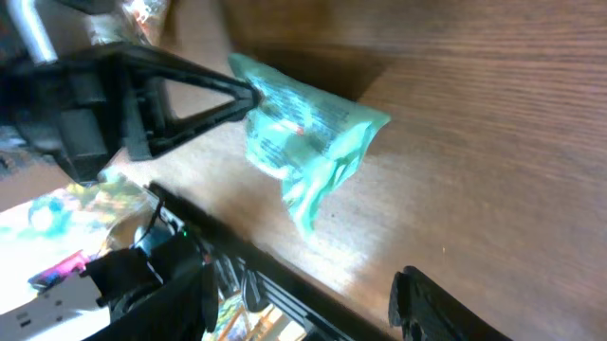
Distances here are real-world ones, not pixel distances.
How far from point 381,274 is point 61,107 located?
9.25 inches

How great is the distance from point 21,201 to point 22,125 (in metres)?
0.715

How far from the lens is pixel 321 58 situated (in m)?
0.180

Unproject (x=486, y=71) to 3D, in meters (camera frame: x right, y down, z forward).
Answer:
(0.077, -0.040, 0.126)

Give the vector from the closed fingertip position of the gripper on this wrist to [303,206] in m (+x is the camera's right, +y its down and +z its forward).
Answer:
(0.002, -0.015, 0.070)

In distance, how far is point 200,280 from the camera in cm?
8.5

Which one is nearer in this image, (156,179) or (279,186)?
(279,186)

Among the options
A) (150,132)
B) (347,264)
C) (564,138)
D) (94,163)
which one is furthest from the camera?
(347,264)

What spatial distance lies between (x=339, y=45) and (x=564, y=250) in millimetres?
147

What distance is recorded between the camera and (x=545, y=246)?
0.472ft

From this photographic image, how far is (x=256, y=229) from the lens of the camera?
0.370 metres

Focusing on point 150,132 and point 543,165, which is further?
point 150,132

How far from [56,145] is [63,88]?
0.047 m

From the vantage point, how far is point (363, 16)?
151 mm

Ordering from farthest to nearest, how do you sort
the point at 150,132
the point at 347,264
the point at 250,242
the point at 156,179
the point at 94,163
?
the point at 156,179
the point at 250,242
the point at 347,264
the point at 150,132
the point at 94,163

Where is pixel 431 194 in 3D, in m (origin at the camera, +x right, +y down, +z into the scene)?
(0.074, 0.014, 0.174)

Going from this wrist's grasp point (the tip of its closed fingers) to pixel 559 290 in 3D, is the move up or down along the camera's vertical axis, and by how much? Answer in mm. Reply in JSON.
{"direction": "down", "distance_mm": 25}

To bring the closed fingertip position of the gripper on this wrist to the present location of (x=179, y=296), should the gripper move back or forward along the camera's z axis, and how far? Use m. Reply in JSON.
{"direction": "back", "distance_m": 0.022}

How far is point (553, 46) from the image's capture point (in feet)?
0.355

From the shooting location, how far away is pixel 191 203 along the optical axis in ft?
1.640

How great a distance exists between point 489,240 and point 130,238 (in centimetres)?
240.8

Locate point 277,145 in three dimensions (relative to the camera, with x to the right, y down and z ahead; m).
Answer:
(-0.014, -0.015, 0.187)

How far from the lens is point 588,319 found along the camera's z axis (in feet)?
0.482

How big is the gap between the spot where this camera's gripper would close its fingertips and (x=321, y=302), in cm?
25.5

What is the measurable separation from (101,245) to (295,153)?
8.913ft

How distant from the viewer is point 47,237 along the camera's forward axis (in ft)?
7.020

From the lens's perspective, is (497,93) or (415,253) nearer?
(497,93)
